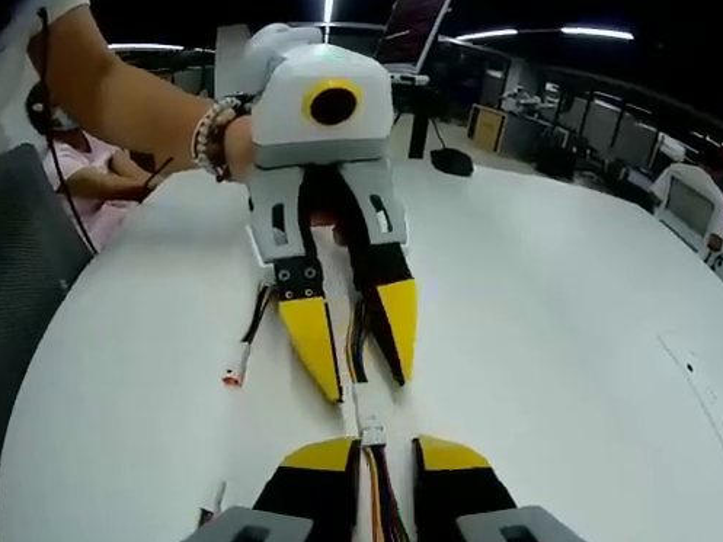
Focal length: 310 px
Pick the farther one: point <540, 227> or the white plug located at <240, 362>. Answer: Point <540, 227>.
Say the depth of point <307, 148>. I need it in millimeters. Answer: 154 millimeters.
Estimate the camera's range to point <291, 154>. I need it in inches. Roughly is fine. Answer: 6 inches.
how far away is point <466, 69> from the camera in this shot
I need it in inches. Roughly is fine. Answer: 157 inches.
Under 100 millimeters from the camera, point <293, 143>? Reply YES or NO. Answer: NO.
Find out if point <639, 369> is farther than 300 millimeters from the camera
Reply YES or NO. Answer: NO.
